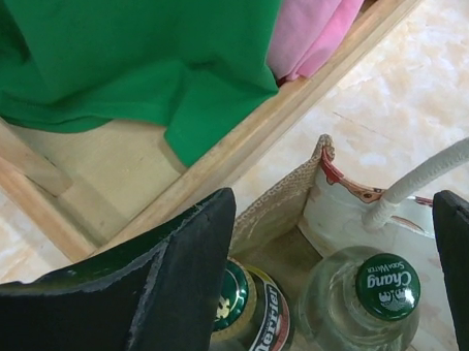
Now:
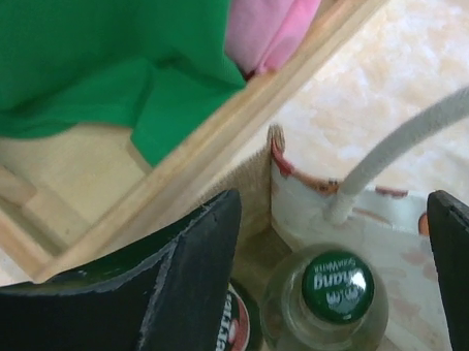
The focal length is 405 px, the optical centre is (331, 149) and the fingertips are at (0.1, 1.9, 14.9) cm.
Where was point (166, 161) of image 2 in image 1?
[203, 161]
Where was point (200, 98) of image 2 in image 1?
[233, 101]
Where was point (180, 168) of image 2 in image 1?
[214, 168]
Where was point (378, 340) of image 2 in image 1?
[410, 338]
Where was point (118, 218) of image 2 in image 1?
[156, 213]
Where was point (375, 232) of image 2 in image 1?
[406, 238]
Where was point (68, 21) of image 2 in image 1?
[117, 23]
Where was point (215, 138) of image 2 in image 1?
[247, 141]
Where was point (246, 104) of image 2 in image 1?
[278, 110]
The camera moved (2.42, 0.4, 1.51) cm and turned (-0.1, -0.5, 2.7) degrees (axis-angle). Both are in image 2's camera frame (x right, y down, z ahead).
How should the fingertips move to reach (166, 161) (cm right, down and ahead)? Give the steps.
In image 1: (203, 161)
Lens distortion: small
Without the rotation = (203, 161) rotated by (0.1, 0.5, -2.7) degrees = (208, 166)
Disparity in x = 208 - 166 = 42 px
Pixels from centre = 208 - 331 = -123 px
Depth = (focal length · move right - pixels from centre · move ahead) / disparity = (405 · 2.42 - (-123) · 1.51) / 42 = (980.1 - (-185.73)) / 42 = 1165.83 / 42 = 27.8 cm
Right of the camera = (x - centre x) · depth / focal length = (166 - 331) · 27.8 / 405 = -11.3 cm
Down from the camera = (y - centre y) · depth / focal length = (161 - 149) · 27.8 / 405 = 0.8 cm
From the fingertips = (right, down, depth) - fingertips = (-11.3, 0.8, 27.8) - (0.1, 1.9, 14.9) = (-11.4, -1.1, 12.9) cm
If I closed now, would that point be between the fingertips? no
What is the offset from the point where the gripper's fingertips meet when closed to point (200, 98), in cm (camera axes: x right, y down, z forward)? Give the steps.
In image 1: (233, 101)
Lens distortion: small
Without the rotation = (233, 101) rotated by (0.1, 0.5, -2.7) degrees = (235, 105)
Disparity in x = 235 - 200 = 35 px
Pixels from centre = 235 - 331 = -96 px
Depth = (focal length · move right - pixels from centre · move ahead) / disparity = (405 · 2.42 - (-96) · 1.51) / 35 = (980.1 - (-144.96)) / 35 = 1125.06 / 35 = 32.1 cm
Right of the camera = (x - centre x) · depth / focal length = (200 - 331) · 32.1 / 405 = -10.4 cm
Down from the camera = (y - centre y) · depth / focal length = (98 - 149) · 32.1 / 405 = -4.0 cm
From the fingertips = (right, down, depth) - fingertips = (-10.4, -4.0, 32.1) - (0.1, 1.9, 14.9) = (-10.5, -5.9, 17.2) cm
If I closed now, would that point be between the fingertips? no
